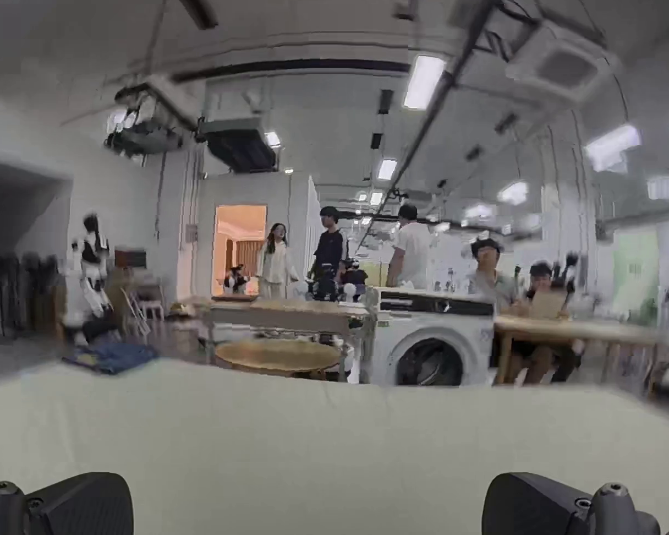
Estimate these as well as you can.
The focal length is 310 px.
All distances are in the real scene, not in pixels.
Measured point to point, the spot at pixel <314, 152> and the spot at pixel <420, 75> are 5.3 m apart.
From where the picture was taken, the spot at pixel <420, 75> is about 3.4 m away.
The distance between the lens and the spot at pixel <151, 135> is 4.7 m.
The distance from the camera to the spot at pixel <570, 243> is 5.5 m.
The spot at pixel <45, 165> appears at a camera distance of 3.0 m.
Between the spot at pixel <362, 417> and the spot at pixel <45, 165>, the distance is 5.0 m.
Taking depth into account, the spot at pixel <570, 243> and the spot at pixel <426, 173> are 4.3 m apart.
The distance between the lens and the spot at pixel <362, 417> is 0.6 m.
